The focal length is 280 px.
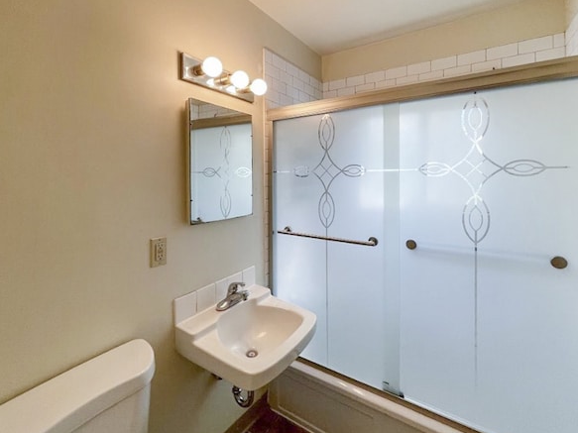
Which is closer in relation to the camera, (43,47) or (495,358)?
(43,47)

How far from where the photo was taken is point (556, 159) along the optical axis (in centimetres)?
108

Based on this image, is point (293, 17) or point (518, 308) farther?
point (293, 17)

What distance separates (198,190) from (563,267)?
153cm

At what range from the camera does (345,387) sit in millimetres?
1468

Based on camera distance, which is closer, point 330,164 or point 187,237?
point 187,237

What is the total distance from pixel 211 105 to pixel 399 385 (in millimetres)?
1681

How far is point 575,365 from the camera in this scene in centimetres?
107

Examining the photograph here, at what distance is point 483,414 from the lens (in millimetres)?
1239

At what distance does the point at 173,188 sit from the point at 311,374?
124cm

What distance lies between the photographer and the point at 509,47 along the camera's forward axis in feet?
5.44

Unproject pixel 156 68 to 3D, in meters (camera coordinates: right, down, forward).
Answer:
(-0.52, -0.58, 1.13)

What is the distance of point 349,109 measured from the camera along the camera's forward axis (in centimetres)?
154

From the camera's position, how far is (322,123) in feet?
5.43

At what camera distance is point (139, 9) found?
42.1 inches

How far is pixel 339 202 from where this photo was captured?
5.31ft

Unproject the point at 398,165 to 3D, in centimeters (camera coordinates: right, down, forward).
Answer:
(56, -26, 143)

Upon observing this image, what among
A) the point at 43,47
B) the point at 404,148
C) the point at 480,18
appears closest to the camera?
the point at 43,47

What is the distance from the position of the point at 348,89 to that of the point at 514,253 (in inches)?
64.4

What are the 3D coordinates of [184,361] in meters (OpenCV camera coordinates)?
(-0.47, 0.66, 1.28)

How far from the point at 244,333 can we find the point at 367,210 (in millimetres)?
918

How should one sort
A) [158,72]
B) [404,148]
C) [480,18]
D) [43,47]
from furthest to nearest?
[480,18] > [404,148] > [158,72] > [43,47]

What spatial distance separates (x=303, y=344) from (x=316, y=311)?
55 cm
